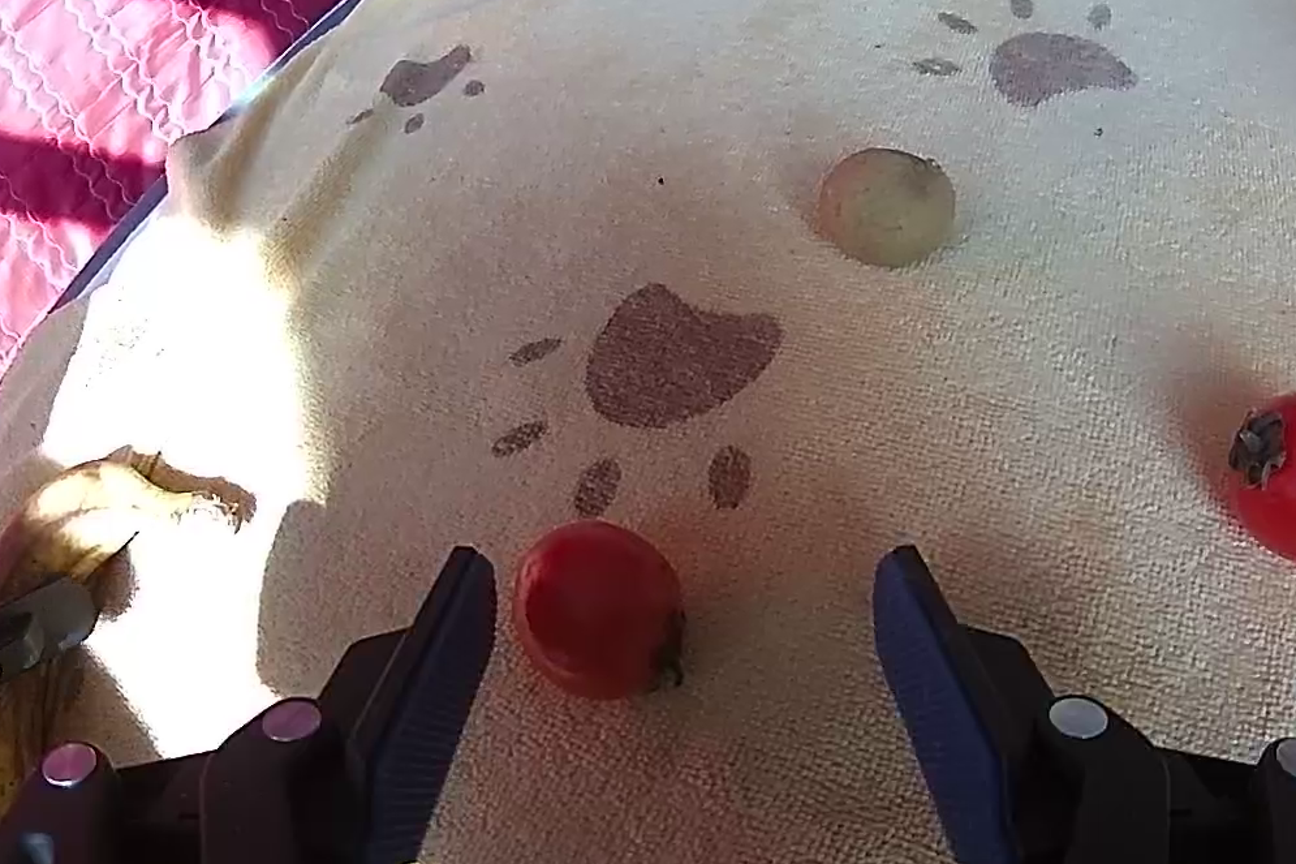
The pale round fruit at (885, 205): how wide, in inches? approx. 1.2 inches
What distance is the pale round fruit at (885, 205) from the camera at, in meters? approx. 0.163 meters
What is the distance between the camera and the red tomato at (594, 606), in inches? approx. 4.8 inches
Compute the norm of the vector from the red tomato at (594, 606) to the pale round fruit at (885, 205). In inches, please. approx. 3.9 inches
